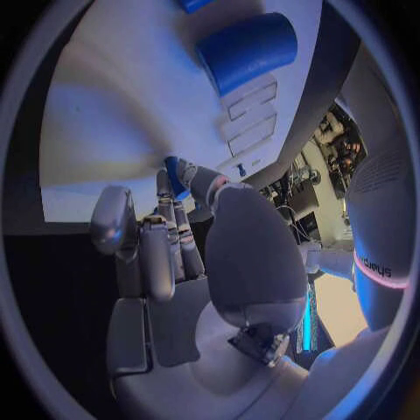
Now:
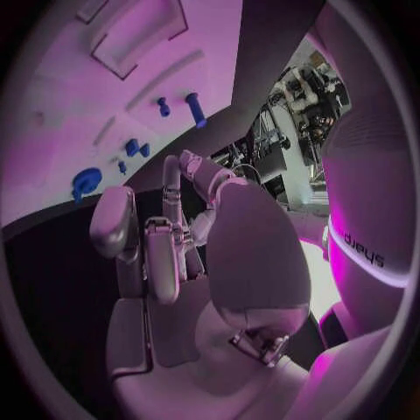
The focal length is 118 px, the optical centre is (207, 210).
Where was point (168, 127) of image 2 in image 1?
[234, 178]
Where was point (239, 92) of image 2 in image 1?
[283, 151]
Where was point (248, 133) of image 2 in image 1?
[284, 176]
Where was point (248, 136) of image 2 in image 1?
[284, 179]
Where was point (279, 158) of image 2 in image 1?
[311, 195]
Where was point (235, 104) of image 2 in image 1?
[279, 159]
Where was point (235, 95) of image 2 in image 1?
[280, 154]
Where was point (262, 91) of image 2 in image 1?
[299, 146]
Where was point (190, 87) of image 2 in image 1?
[257, 155]
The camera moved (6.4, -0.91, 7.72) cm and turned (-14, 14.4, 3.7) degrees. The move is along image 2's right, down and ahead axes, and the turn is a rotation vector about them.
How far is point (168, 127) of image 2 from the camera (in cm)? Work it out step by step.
In image 1: (234, 178)
Lens distortion: too large to triangulate
Depth by eye ≈ 19.9 cm
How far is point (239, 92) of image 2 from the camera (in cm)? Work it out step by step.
In image 1: (283, 151)
Lens distortion: too large to triangulate
Depth by eye ≈ 20.0 cm
